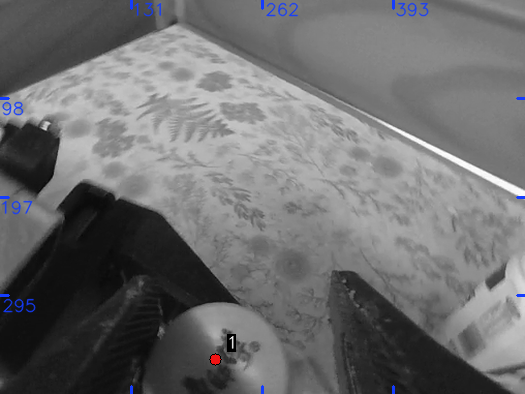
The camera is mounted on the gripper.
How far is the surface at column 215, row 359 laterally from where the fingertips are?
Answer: left 6 millimeters
